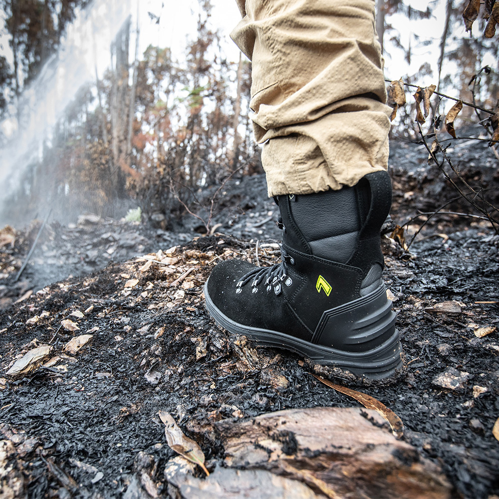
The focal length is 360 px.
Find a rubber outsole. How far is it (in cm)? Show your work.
Position in the image: (321, 354)
Edges: (210, 314), (398, 368)
Apparent span = √((398 − 210)² + (368 − 314)²) = 196 px
Physical span ≈ 28.6 cm
Depth = focal length × physical span ÷ apparent span = 360 × 28.6 ÷ 196 = 52.5 cm
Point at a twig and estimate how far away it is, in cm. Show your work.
Position in the image: (448, 98)
Edges: (384, 80), (493, 113)
Apparent span = √((493 − 384)² + (113 − 80)²) = 114 px
Physical span ≈ 21.7 cm
Depth = focal length × physical span ÷ apparent span = 360 × 21.7 ÷ 114 = 68.5 cm
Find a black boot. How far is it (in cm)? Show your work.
Position in the image: (318, 282)
Edges: (276, 345), (388, 177)
Apparent span = √((388 − 276)² + (345 − 177)²) = 202 px
Physical span ≈ 29.1 cm
Depth = focal length × physical span ÷ apparent span = 360 × 29.1 ÷ 202 = 51.9 cm
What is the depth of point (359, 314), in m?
0.502
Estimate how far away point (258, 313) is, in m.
0.581
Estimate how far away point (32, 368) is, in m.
0.597
